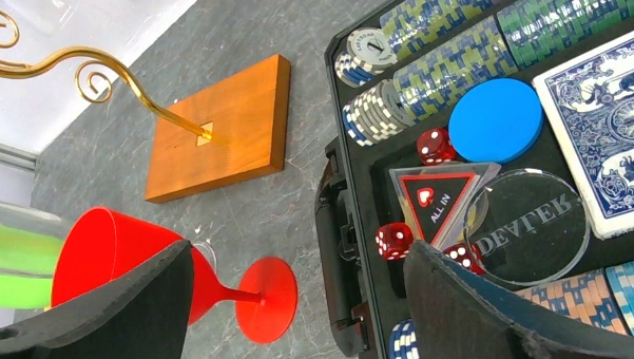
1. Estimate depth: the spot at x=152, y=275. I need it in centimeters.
10.8 centimeters
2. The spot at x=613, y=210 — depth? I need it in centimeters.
20.4 centimeters
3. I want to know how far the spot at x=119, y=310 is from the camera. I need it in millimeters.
87 millimeters
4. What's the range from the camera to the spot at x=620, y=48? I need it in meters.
0.224 meters
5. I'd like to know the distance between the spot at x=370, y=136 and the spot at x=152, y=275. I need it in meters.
0.216 meters
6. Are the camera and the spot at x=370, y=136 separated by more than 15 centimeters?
yes
